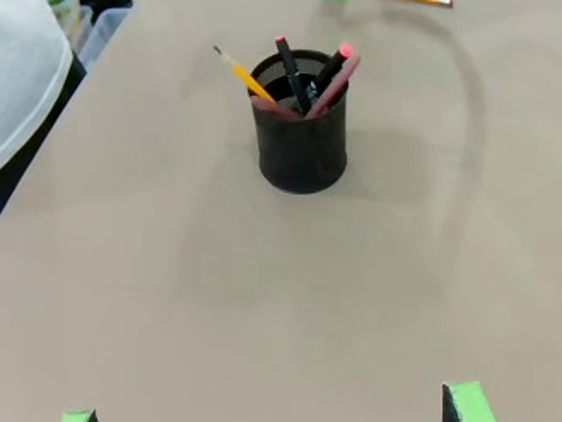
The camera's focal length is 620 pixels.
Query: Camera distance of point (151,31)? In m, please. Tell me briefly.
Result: In this image, the depth of point (151,31) is roughly 0.706 m.
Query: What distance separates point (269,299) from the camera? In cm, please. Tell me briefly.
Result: In this image, the depth of point (269,299) is roughly 50.6 cm.
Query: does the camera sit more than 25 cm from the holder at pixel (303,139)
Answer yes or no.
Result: yes
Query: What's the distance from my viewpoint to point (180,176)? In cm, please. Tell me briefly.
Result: The z-distance from the camera to point (180,176) is 58.2 cm.
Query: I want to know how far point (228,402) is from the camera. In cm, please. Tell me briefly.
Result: From where the picture was taken, point (228,402) is about 45.9 cm away.
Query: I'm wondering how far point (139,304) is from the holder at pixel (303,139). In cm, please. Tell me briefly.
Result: The distance of the holder at pixel (303,139) from point (139,304) is about 19.5 cm.
